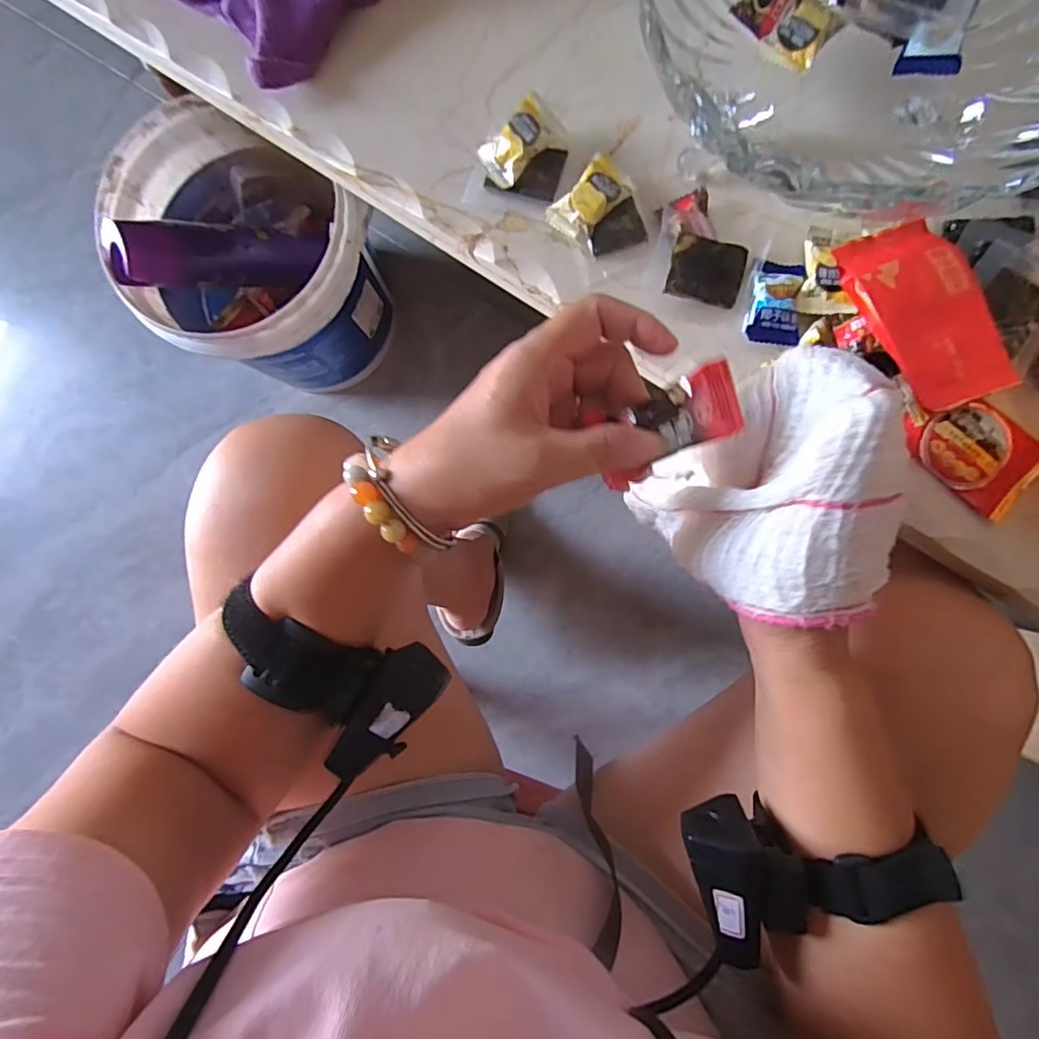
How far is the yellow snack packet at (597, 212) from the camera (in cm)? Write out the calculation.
Edge pixels: (577, 180), (645, 242)
Physical span ≈ 5.3 cm
Span in pixels = √((645 − 577)² + (242 − 180)²) = 92 px
Focal length ≈ 560 px
Distance = focal length × physical span / span in pixels = 560 × 5.3 / 92 = 32.3 cm
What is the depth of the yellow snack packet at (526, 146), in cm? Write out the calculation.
Edge pixels: (536, 96), (536, 194)
Physical span ≈ 5.7 cm
Span in pixels = 194 − 96 = 98 px
Distance = focal length × physical span / span in pixels = 560 × 5.7 / 98 = 32.6 cm
